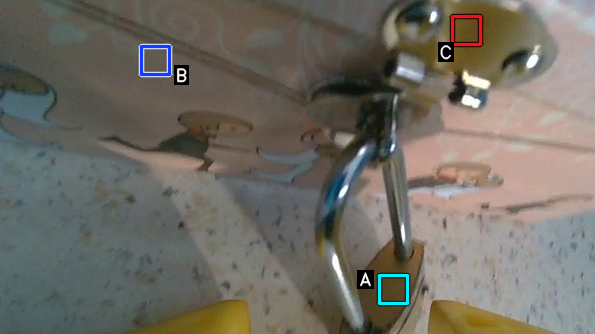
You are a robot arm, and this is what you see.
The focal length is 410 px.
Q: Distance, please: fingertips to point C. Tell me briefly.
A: Looks like 7.1 cm.
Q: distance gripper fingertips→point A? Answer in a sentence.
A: It measures 1.5 cm.
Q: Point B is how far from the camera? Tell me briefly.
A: 5.2 cm, roughly.
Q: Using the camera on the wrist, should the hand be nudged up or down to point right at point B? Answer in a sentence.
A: Nudge it up.
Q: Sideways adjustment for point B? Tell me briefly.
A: Maybe 2.4 cm to the left.
